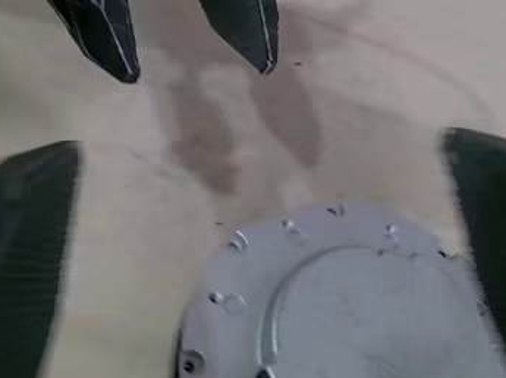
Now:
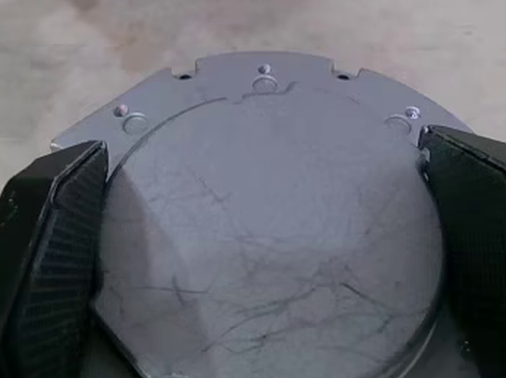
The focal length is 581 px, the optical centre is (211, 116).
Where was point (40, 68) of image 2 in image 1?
[169, 172]
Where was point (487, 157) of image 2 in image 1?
on the gripper
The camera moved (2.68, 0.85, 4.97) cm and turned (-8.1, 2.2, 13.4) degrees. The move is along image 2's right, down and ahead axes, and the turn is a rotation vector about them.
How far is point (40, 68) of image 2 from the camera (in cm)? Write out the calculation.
Same point in image 1: (169, 172)
Lens distortion: small
Without the rotation = (169, 172) rotated by (8.1, -2.2, -13.4) degrees = (151, 101)
Parallax in x = 151 − 40 = 111 px
Pixels from centre = 151 − 211 = -60 px
Depth = (focal length × move right − pixels from centre × move ahead) / parallax = (581 × 2.68 − (-60) × 4.97) / 111 = (1557.08 − (-298.2)) / 111 = 1855.28 / 111 = 16.7 cm
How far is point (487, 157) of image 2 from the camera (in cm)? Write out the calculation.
Same point in image 1: it moves with the camera, so can't triangulate
Depth by eye ≈ 8.2 cm
